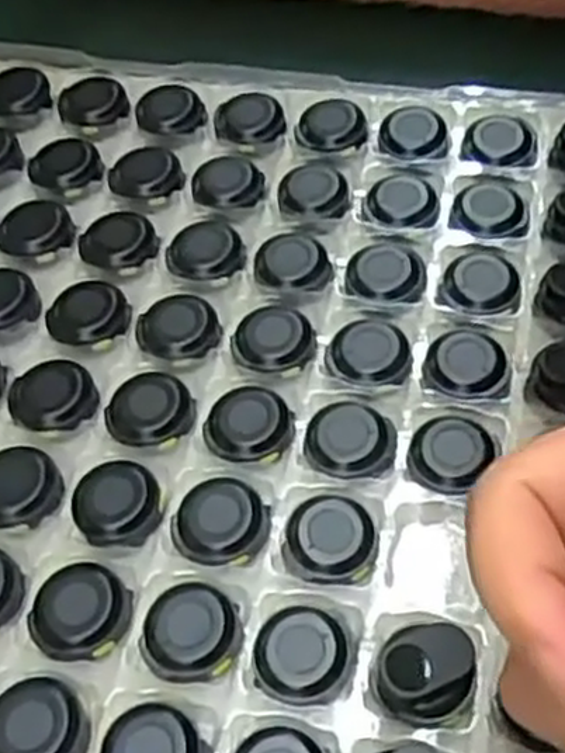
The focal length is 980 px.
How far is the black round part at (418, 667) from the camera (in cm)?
28.8
